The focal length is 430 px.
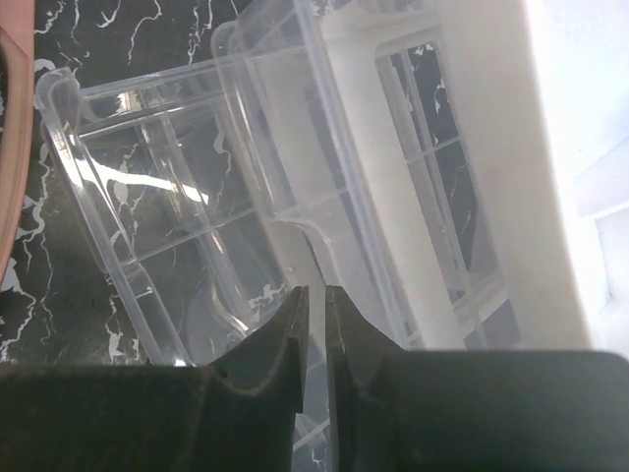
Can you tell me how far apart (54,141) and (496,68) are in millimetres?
239

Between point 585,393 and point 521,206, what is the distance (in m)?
0.124

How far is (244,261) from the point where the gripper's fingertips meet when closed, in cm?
17.3

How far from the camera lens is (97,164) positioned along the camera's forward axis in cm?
26.2

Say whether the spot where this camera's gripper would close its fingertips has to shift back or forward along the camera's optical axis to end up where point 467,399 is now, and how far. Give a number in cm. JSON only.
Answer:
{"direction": "back", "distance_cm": 11.7}

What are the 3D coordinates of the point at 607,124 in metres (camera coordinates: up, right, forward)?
(0.050, 0.132, 0.188)

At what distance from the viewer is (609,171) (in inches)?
6.52

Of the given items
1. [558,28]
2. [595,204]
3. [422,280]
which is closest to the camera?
[595,204]

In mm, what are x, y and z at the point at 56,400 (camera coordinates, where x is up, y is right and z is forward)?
(-13, -20, 33)

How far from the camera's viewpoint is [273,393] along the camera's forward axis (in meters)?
0.061

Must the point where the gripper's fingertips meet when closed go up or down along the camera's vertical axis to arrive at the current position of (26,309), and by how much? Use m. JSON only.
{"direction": "down", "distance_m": 0.021}

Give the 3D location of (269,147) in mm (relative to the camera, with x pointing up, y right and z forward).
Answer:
(63, -32, 303)

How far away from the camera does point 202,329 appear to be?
0.298 meters

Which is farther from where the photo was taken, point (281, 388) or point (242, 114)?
point (242, 114)

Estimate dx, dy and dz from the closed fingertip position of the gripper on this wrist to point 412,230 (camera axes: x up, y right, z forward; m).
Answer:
(0.023, 0.048, 0.065)

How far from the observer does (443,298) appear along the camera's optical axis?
22.9 centimetres

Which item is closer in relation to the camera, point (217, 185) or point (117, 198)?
point (117, 198)

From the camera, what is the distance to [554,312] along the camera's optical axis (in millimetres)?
150

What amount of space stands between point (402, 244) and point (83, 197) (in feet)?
0.627

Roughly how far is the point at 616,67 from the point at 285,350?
0.206 metres

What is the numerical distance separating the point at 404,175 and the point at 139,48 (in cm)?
19.0

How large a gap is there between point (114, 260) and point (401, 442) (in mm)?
269

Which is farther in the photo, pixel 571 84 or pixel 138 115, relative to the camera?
pixel 138 115

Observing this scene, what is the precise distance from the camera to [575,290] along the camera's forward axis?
142 mm

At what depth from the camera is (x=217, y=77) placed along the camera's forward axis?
0.987 ft

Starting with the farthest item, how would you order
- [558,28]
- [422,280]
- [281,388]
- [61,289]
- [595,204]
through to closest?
1. [61,289]
2. [422,280]
3. [558,28]
4. [595,204]
5. [281,388]

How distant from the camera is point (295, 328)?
0.337 ft
